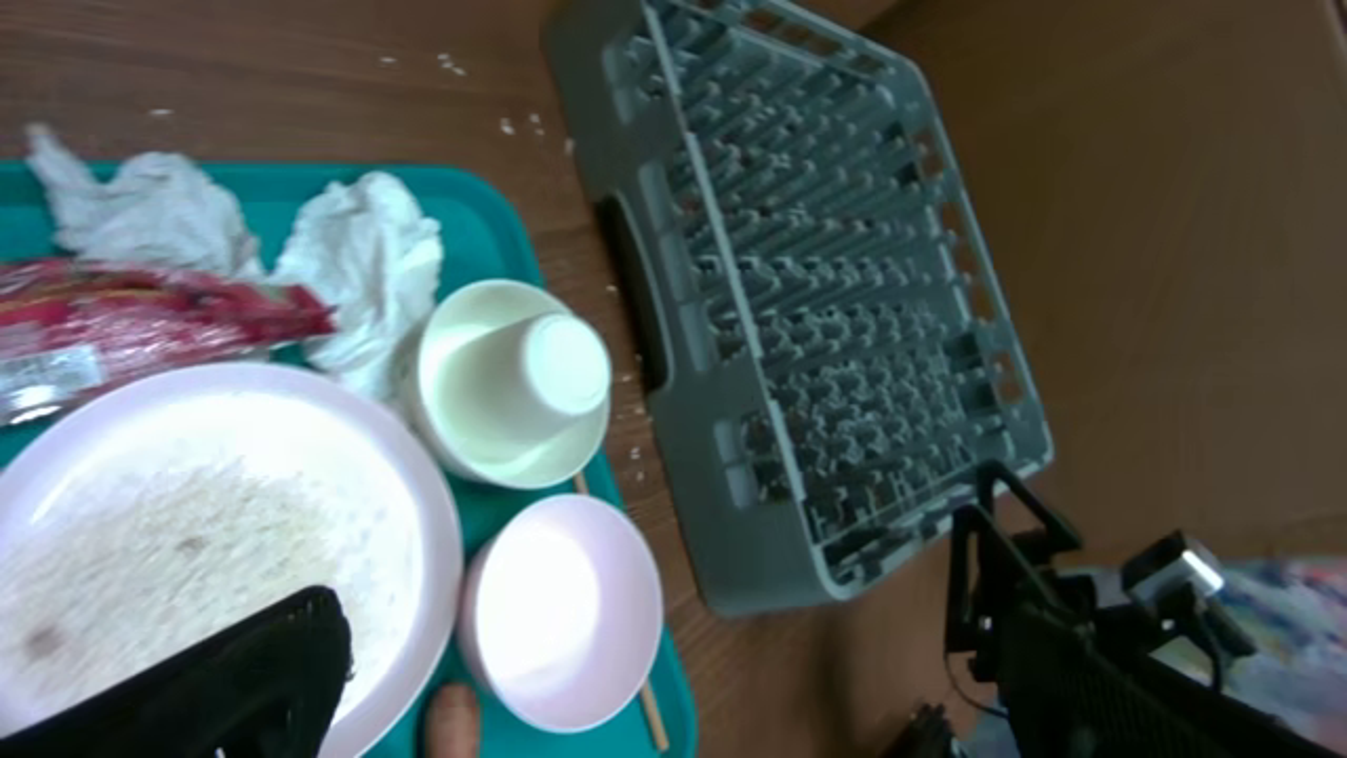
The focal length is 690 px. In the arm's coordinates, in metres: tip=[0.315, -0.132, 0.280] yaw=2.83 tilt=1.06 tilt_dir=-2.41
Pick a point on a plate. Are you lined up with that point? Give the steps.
Plate: pixel (232, 485)
Where the gripper would land if lowered straight down: (228, 650)
Offset right in the picture ≈ -0.014 m
Offset up in the picture ≈ 0.069 m
Picture right, in the arm's axes = (cos(yaw), sin(yaw)) = (cos(2.83), sin(2.83)) = (-0.952, 0.307)
Picture up, in the arm's axes = (-sin(yaw), cos(yaw)) = (-0.307, -0.952)
Move = offset right × picture right + offset up × picture up = -0.014 × (-0.952, 0.307) + 0.069 × (-0.307, -0.952) = (-0.008, -0.070) m
Target = tip + move = (0.315, -0.132) + (-0.008, -0.070) = (0.307, -0.202) m
Distance to move = √((-0.008)² + (-0.070)²) = 0.070 m
Lined up (within 0.02 m)? 0.070 ≥ 0.02, so no
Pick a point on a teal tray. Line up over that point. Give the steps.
Teal tray: pixel (489, 253)
Where the gripper would land if lowered straight down: (228, 650)
Offset right in the picture ≈ 0.094 m
Offset up in the picture ≈ 0.243 m
Picture right, in the arm's axes = (cos(yaw), sin(yaw)) = (cos(2.83), sin(2.83)) = (-0.952, 0.307)
Picture up, in the arm's axes = (-sin(yaw), cos(yaw)) = (-0.307, -0.952)
Move = offset right × picture right + offset up × picture up = 0.094 × (-0.952, 0.307) + 0.243 × (-0.307, -0.952) = (-0.164, -0.202) m
Target = tip + move = (0.315, -0.132) + (-0.164, -0.202) = (0.151, -0.334) m
Distance to move = √((-0.164)² + (-0.202)²) = 0.260 m
Lined up to begin with (within 0.02 m)? 0.260 ≥ 0.02, so no
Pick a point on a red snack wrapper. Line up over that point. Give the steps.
Red snack wrapper: pixel (106, 323)
Where the gripper would land if lowered straight down: (228, 650)
Offset right in the picture ≈ -0.076 m
Offset up in the picture ≈ 0.121 m
Picture right, in the arm's axes = (cos(yaw), sin(yaw)) = (cos(2.83), sin(2.83)) = (-0.952, 0.307)
Picture up, in the arm's axes = (-sin(yaw), cos(yaw)) = (-0.307, -0.952)
Move = offset right × picture right + offset up × picture up = -0.076 × (-0.952, 0.307) + 0.121 × (-0.307, -0.952) = (0.035, -0.139) m
Target = tip + move = (0.315, -0.132) + (0.035, -0.139) = (0.350, -0.271) m
Distance to move = √(0.035² + (-0.139)²) = 0.143 m
Lined up to begin with (within 0.02 m)? 0.143 ≥ 0.02, so no
